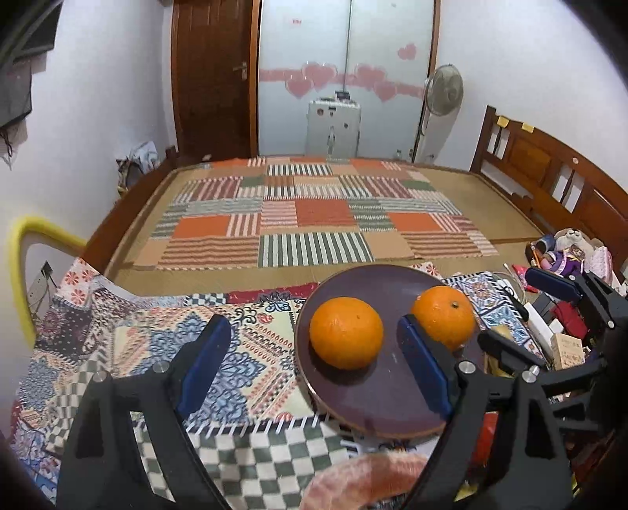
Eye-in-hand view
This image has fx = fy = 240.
The camera sees the surface at (147,153) at a depth of 52 inches.
The depth of the surface at (241,410) is 7 inches.
The distance between the lens and the surface at (280,341) is 9 inches.
Of the surface at (411,90) and the surface at (243,151), the camera is farther from the surface at (243,151).
The distance from the camera to the surface at (370,197) is 35 inches.
Along the camera's viewing axis, the surface at (187,181) is 37 inches out.
The 3D distance between the surface at (280,341) and the surface at (370,197) comes to 30 inches.
